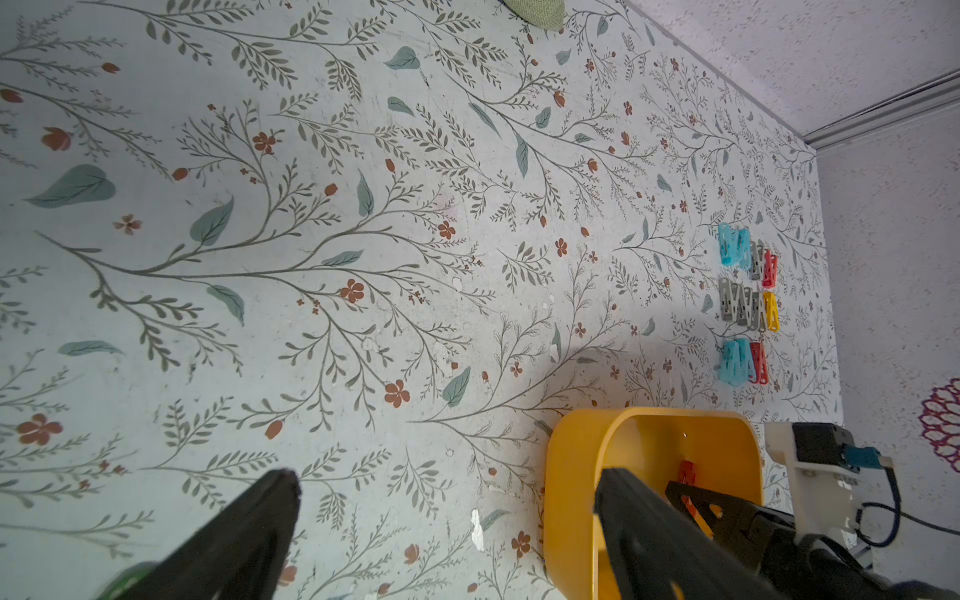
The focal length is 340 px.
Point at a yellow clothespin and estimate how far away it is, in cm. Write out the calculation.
Position in the image: (768, 294)
Opposite edges: (769, 292), (774, 331)
Size in the image = √((774 − 769)² + (331 − 292)²) = 39 px
Real size ≈ 6.1 cm
Distance = focal length × real size / size in the image = 340 × 6.1 / 39 = 53.2 cm
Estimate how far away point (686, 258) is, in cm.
44.5
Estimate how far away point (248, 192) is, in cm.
21.7
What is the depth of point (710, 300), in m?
0.462
